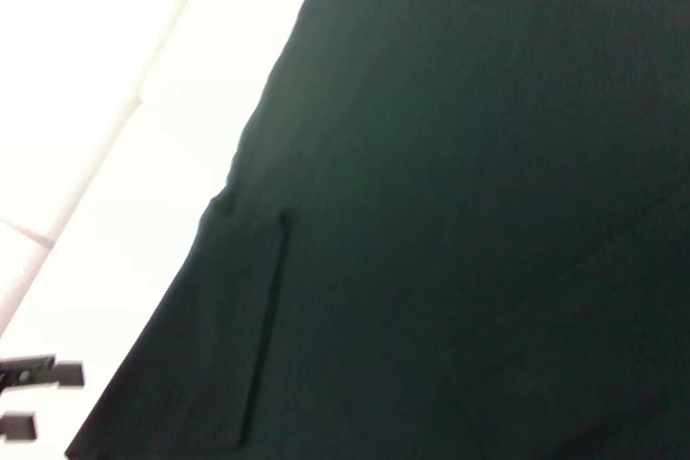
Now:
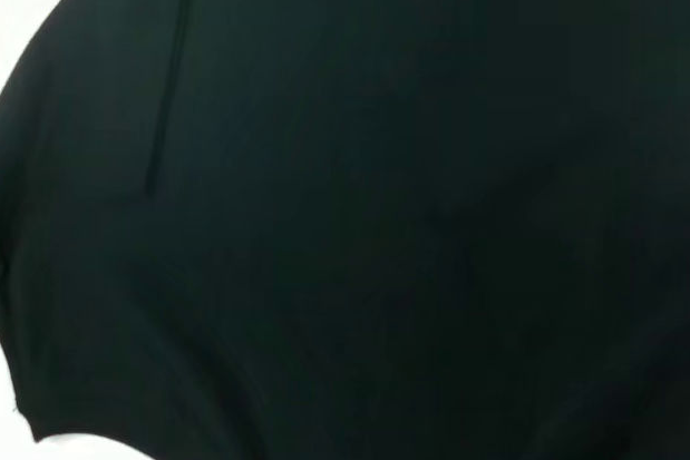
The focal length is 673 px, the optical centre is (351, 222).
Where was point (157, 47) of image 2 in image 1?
[253, 319]
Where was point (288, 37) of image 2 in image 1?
[362, 316]
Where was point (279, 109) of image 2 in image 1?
[355, 380]
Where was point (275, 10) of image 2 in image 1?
[352, 292]
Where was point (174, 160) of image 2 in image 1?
[264, 423]
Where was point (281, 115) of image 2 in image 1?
[357, 385]
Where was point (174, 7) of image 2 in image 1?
[268, 285]
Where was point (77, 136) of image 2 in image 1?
[181, 396]
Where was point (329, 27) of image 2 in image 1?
[397, 309]
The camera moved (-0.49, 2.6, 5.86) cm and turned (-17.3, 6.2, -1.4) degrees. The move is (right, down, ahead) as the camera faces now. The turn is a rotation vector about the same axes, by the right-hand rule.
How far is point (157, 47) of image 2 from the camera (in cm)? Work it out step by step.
Same point in image 1: (253, 319)
Lens distortion: small
Corrected for the turn = (253, 319) rotated by (17.3, -6.2, 1.4) degrees = (176, 110)
Disparity in y = 110 - 47 = 63 px
Pixels from centre = 110 - 222 = -112 px
Depth = (focal length * move down - pixels from centre * move ahead) / disparity = (673 * 2.6 - (-112) * 5.86) / 63 = (1749.8 - (-656.32)) / 63 = 2406.12 / 63 = 38.2 cm
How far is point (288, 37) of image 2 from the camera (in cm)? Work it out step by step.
Same point in image 1: (362, 316)
Lens distortion: small
Corrected for the turn = (362, 316) rotated by (17.3, -6.2, 1.4) degrees = (289, 110)
Disparity in y = 110 - 37 = 73 px
Pixels from centre = 110 - 222 = -112 px
Depth = (focal length * move down - pixels from centre * move ahead) / disparity = (673 * 2.6 - (-112) * 5.86) / 73 = (1749.8 - (-656.32)) / 73 = 2406.12 / 73 = 33.0 cm
